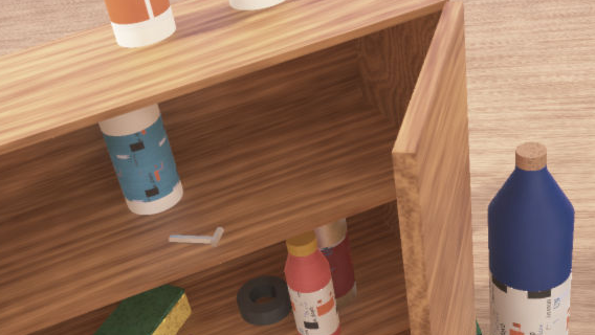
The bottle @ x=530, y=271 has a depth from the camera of 813 millimetres.
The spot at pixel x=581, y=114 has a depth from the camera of 1399 millimetres.
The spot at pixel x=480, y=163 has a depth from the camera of 1319 millimetres.
